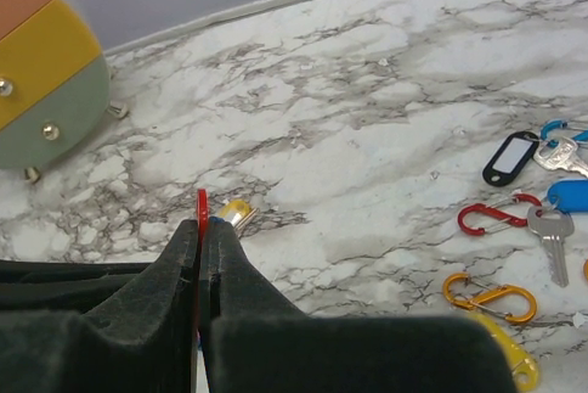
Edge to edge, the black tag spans 2.1 cm.
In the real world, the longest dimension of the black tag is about 4.7 cm.
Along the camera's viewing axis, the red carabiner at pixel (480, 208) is 32.2 cm out.
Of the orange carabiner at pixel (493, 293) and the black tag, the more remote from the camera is the black tag.
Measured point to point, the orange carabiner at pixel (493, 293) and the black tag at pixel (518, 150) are 11.1 cm apart.
